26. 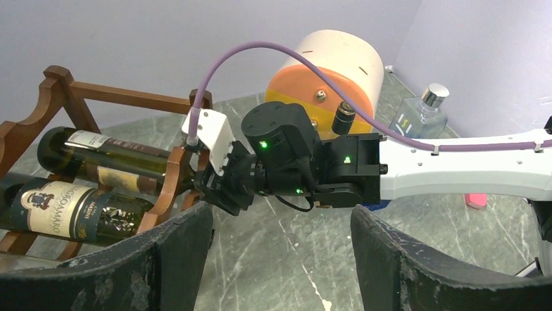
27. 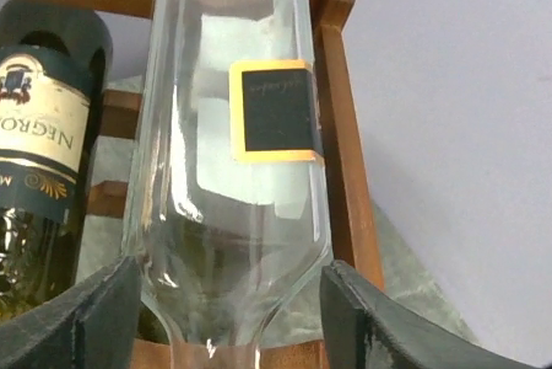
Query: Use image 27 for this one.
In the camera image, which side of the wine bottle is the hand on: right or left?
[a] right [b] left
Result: a
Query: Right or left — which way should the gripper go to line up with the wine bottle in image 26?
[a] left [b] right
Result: a
